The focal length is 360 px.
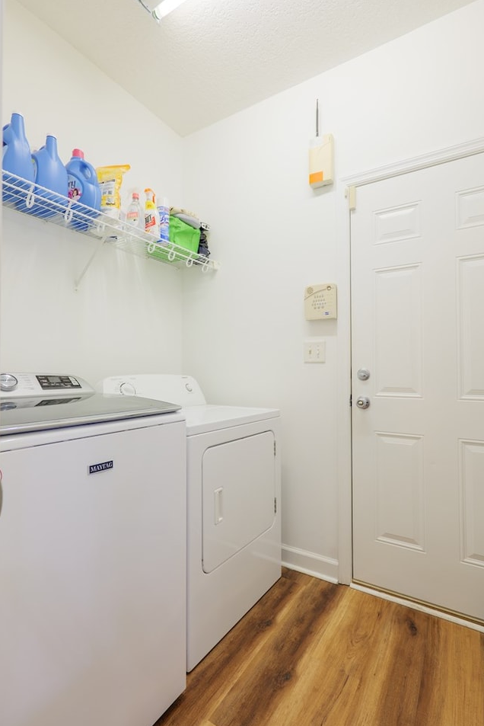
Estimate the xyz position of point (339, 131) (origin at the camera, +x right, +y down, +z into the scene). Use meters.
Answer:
(0.51, -1.21, 1.88)

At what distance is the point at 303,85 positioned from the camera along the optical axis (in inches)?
79.0

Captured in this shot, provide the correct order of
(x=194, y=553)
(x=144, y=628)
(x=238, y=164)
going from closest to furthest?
(x=144, y=628)
(x=194, y=553)
(x=238, y=164)

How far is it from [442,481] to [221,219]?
1927mm

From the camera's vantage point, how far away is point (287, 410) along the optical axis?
2.03 metres

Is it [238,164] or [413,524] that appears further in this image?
[238,164]

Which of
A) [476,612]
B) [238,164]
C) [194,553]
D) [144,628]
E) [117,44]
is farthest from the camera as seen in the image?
[238,164]

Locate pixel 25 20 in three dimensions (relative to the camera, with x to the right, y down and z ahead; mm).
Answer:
(-961, -1518, 1599)

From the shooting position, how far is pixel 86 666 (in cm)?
87

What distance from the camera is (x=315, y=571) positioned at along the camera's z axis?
190 centimetres

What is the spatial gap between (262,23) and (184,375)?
1805mm

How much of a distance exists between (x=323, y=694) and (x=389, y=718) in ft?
0.67

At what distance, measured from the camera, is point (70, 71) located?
5.82 feet

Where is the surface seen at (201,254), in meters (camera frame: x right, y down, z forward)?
(-0.25, -0.67, 2.23)

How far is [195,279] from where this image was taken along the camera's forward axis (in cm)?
244

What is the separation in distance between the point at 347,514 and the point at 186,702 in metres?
1.02

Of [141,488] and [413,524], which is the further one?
[413,524]

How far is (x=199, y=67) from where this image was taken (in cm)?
192

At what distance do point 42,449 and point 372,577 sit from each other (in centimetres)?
167

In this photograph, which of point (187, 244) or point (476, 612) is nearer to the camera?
point (476, 612)

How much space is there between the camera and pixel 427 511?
5.39 feet

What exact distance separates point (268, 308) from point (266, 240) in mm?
408

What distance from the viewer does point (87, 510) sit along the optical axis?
888mm
